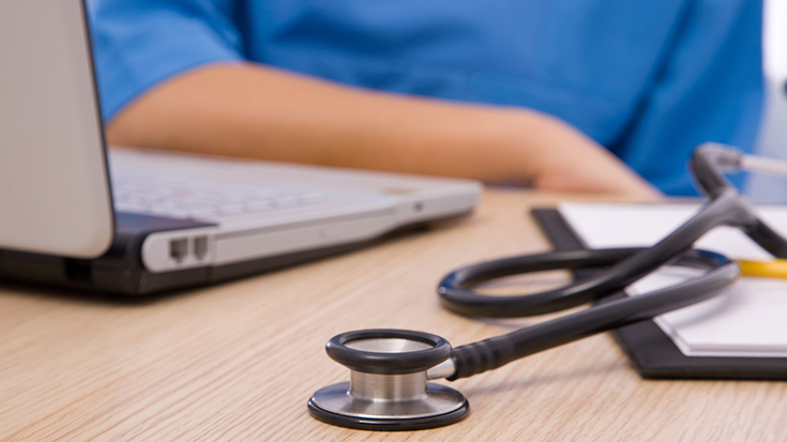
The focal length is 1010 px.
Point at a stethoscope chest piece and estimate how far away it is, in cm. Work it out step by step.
Position in the image: (388, 383)
Opposite edges: (319, 390), (463, 396)
Apparent size = √((463 − 319)² + (396 − 390)²) = 144 px
Physical size ≈ 4.1 cm
Distance from the camera = focal length × physical size / apparent size = 1010 × 4.1 / 144 = 28.8 cm
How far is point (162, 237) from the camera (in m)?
0.372
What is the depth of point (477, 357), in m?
0.301
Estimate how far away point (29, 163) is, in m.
0.333
